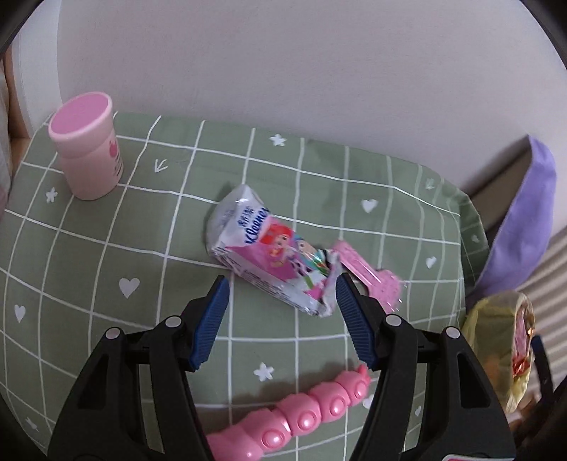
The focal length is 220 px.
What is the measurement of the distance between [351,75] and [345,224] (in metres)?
0.137

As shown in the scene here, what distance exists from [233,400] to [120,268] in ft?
0.372

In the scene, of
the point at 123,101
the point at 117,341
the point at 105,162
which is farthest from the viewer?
the point at 123,101

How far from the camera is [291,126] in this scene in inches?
7.70

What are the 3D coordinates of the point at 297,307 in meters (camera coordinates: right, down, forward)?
(0.012, 0.059, 0.151)

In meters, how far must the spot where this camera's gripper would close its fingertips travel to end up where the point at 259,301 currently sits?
0.029

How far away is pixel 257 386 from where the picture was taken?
0.387ft

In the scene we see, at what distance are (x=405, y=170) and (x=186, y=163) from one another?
0.748 feet

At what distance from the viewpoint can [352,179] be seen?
8.10 inches

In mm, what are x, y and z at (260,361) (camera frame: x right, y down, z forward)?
(-14, 91, 128)

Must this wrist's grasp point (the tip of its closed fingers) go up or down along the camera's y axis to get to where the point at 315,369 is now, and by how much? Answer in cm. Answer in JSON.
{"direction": "down", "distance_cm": 7.4}

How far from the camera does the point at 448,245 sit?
0.226m

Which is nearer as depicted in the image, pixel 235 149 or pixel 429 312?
pixel 235 149

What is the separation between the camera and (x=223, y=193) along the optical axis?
0.169 m

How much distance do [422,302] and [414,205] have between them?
0.383ft

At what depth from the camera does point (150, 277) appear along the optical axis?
120 mm

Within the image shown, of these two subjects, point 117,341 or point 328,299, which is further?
point 328,299

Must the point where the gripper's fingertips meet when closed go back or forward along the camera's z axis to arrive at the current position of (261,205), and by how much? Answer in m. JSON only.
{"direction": "forward", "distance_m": 0.026}

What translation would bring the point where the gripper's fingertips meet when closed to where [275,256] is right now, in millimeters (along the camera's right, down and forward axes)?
(-3, -15, 15)

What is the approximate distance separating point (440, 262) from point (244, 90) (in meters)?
0.287

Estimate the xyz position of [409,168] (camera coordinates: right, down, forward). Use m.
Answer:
(0.152, -0.069, 0.218)

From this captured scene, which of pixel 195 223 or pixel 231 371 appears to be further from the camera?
pixel 195 223

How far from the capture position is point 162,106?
16.3cm

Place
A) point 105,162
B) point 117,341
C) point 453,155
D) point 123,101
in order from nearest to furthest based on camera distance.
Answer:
1. point 117,341
2. point 105,162
3. point 123,101
4. point 453,155

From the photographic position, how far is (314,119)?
0.616 feet

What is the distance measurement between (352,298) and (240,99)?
7.00 inches

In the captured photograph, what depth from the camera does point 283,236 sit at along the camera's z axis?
0.151 m
